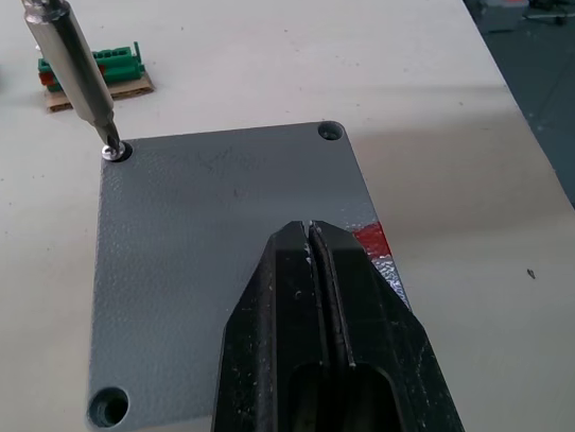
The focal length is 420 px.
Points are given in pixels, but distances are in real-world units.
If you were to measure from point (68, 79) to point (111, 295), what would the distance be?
0.164ft

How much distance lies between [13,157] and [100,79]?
0.115m

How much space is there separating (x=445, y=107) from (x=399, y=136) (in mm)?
36

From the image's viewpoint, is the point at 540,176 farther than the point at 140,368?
Yes

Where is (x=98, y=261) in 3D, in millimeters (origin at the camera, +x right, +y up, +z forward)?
(-46, -11, 100)

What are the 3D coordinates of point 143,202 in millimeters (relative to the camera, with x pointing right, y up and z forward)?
(-38, 4, 108)

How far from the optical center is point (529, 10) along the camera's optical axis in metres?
1.489

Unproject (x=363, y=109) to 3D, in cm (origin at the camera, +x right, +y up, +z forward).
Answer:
(3.9, 5.4, 21.3)

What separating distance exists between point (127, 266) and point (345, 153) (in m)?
0.068

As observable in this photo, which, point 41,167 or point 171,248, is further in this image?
point 41,167

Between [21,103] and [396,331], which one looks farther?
[21,103]

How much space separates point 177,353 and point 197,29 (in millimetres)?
204

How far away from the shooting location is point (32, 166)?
0.178m

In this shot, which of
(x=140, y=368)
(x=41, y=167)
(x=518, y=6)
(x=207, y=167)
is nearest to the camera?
(x=140, y=368)

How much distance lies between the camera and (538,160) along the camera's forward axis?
20.5 centimetres

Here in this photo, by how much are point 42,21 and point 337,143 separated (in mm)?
81

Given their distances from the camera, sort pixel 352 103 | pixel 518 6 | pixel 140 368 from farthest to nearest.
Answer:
pixel 518 6 → pixel 352 103 → pixel 140 368

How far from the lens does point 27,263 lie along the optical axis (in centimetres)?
15.3

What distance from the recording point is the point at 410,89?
22.5cm

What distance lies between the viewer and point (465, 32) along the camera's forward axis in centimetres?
25.8

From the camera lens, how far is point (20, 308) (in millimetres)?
144

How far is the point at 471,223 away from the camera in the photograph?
0.182m

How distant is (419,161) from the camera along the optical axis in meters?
0.198
